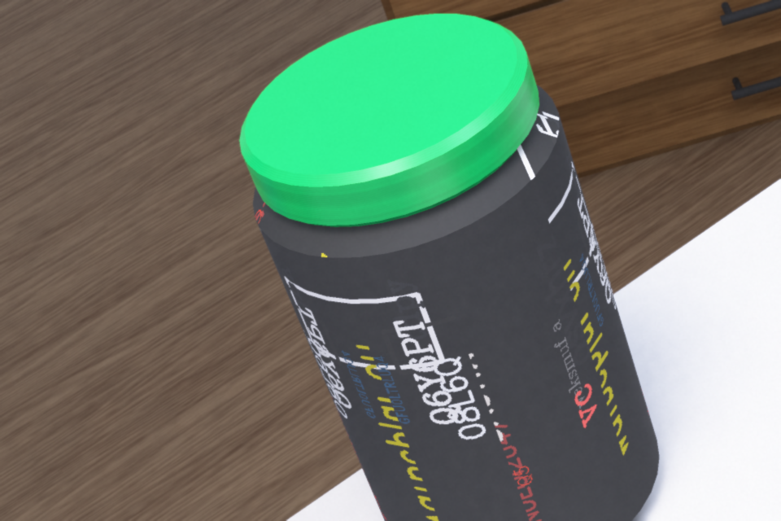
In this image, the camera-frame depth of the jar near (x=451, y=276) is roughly 42.2 centimeters.
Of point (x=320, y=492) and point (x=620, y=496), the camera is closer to point (x=620, y=496).
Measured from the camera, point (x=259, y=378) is 201.1 centimeters away.
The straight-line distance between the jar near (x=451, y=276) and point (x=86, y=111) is 230.4 centimeters.
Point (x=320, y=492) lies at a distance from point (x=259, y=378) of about 22.2 centimeters.
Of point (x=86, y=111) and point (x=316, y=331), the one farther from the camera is point (x=86, y=111).
